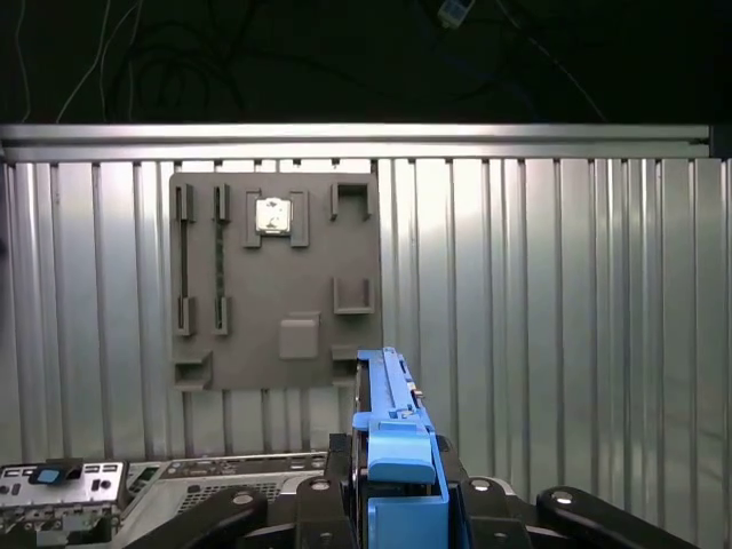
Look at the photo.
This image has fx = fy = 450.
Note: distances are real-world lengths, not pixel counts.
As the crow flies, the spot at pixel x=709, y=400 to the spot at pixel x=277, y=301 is 50.3 cm.
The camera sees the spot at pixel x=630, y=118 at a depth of 136.4 cm.
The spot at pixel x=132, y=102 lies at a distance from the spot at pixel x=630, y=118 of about 144.8 cm.
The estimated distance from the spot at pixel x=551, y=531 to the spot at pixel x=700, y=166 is 55.7 cm.
